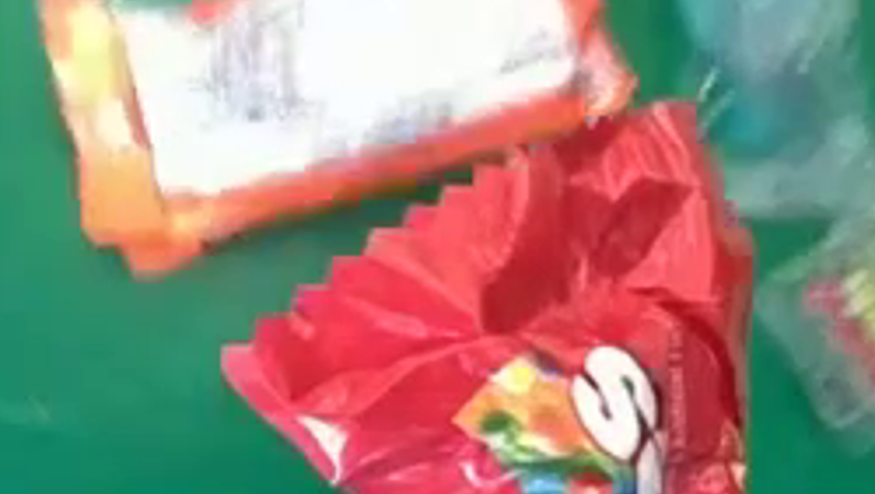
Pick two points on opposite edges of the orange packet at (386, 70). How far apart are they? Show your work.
Physical span ≈ 7.9 cm
Edges: (71, 135), (599, 27)
Apparent span = √((599 − 71)² + (135 − 27)²) = 539 px
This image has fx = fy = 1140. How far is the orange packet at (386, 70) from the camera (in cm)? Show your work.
Depth = focal length × physical span / apparent span = 1140 × 7.9 / 539 = 16.7 cm
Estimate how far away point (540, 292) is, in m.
0.108
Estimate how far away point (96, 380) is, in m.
0.167
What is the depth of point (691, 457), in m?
0.108
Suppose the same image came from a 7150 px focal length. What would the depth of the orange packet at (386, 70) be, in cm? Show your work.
Depth = focal length × physical span / apparent span = 7150 × 7.9 / 539 = 104.8 cm
